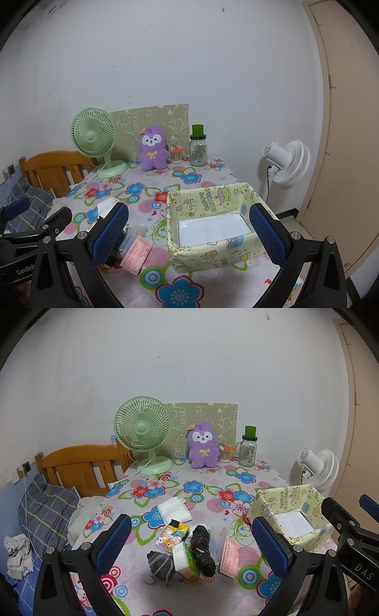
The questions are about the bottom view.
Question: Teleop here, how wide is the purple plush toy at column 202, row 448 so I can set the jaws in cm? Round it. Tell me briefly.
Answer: That'd be about 14 centimetres.

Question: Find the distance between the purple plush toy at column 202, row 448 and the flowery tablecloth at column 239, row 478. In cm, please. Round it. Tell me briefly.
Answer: Straight line: 21 centimetres.

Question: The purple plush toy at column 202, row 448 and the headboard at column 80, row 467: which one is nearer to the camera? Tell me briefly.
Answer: Looks like the purple plush toy.

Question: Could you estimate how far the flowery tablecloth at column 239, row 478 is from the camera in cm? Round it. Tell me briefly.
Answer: Estimated at 56 centimetres.

